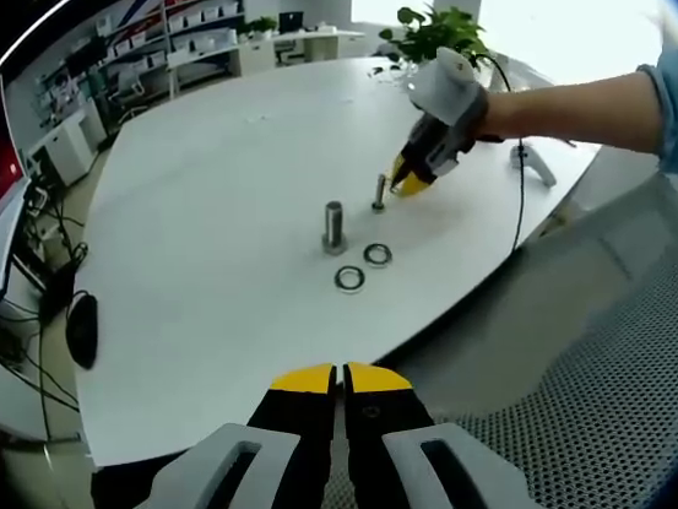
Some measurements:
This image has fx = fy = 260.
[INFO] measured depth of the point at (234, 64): 260.9 centimeters
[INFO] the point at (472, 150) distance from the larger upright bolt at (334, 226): 42.5 centimeters
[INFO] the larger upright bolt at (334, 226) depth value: 29.4 centimeters
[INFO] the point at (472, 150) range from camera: 50.0 centimeters
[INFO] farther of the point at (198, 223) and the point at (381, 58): the point at (381, 58)
